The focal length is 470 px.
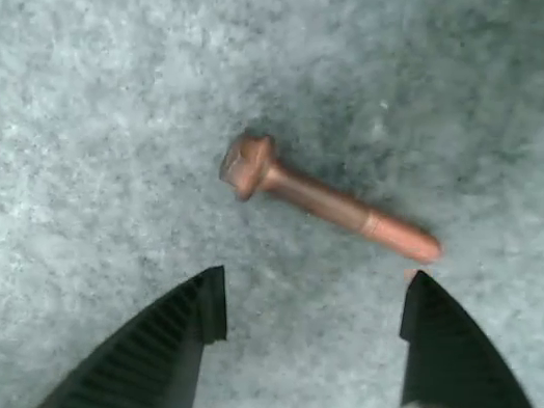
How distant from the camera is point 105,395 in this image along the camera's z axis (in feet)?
0.276

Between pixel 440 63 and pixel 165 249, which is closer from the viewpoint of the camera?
pixel 440 63

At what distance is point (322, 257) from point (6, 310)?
0.374ft

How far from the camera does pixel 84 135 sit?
13.7 cm

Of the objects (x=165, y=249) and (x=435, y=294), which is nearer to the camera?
(x=435, y=294)

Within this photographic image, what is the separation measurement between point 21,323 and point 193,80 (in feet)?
0.362

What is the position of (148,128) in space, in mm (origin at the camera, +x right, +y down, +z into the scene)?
(-36, -22, 137)

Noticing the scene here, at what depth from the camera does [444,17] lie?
4.96 inches

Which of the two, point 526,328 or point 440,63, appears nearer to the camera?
point 440,63

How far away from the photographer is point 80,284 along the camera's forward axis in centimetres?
16.1

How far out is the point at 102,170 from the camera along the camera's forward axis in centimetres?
14.3

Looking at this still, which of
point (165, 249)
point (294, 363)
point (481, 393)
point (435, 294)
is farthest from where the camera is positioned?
point (294, 363)

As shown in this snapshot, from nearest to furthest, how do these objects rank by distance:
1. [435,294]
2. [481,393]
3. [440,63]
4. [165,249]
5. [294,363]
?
[481,393], [435,294], [440,63], [165,249], [294,363]

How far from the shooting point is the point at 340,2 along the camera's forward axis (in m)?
0.123

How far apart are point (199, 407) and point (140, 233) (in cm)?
8.3

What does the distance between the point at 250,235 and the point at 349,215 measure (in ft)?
0.111

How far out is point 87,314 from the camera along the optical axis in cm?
16.7

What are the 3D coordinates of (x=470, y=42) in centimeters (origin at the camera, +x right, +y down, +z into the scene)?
(5.3, -4.4, 12.9)

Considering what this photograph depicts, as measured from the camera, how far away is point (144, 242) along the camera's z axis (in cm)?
15.4

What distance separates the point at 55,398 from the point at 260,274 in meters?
0.088

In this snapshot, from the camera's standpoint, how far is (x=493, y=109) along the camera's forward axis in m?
0.138

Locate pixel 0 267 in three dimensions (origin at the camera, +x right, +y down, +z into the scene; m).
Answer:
(-0.092, 0.022, 0.157)

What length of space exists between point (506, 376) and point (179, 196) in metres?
0.101
